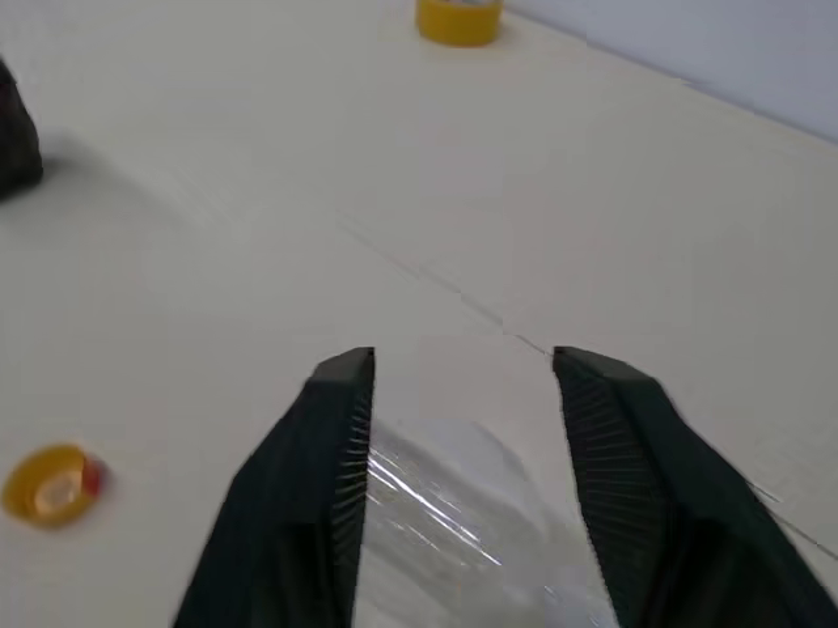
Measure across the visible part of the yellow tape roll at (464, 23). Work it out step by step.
Real size ~ 8.0 cm
Edges: (417, 23), (498, 23)
Apparent size = 498 - 417 = 81 px
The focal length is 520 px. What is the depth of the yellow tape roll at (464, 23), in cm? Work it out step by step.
Distance = focal length * real size / apparent size = 520 * 8.0 / 81 = 51.4 cm
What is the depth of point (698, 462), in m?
0.064
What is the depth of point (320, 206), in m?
0.333
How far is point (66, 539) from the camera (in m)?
0.199
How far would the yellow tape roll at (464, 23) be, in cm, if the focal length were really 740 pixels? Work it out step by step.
Distance = focal length * real size / apparent size = 740 * 8.0 / 81 = 73.1 cm
